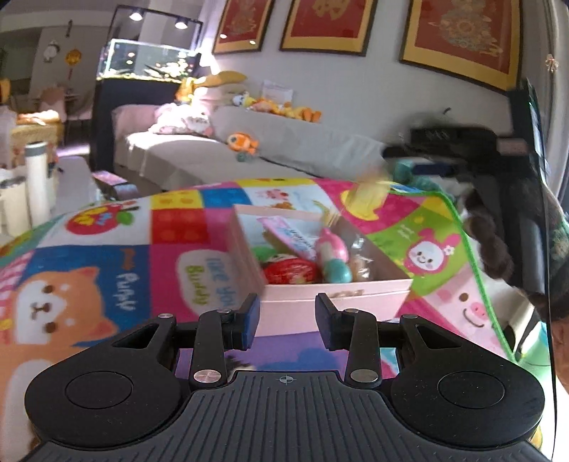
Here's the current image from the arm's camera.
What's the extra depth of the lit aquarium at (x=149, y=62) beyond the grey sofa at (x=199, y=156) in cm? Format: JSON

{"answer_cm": 52.1}

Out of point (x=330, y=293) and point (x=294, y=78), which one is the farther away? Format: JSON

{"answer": "point (x=294, y=78)"}

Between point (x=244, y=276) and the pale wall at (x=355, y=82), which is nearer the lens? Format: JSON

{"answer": "point (x=244, y=276)"}

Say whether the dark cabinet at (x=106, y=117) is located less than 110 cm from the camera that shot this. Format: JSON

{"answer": false}

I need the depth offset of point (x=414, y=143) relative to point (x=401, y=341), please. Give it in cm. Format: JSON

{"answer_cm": 13.4}

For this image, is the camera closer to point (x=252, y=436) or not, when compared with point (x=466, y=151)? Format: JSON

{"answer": true}

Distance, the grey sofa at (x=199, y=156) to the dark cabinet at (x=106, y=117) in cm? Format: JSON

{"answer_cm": 124.3}

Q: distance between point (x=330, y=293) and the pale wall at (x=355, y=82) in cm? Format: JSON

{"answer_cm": 151.8}

